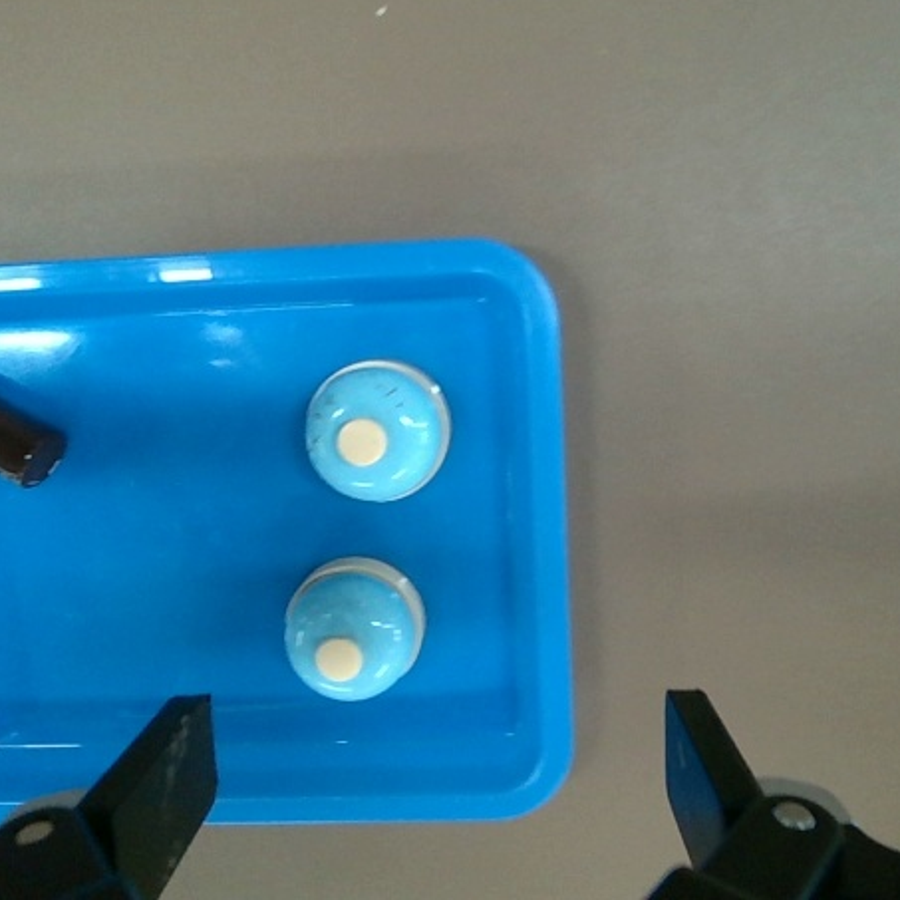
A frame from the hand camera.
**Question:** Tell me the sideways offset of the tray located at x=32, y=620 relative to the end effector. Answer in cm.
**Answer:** 21.4 cm to the left.

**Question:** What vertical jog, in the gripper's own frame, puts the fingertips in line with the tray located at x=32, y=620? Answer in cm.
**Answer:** 6.2 cm down.

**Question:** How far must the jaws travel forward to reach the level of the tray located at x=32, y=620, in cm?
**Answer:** Roughly 21.1 cm.

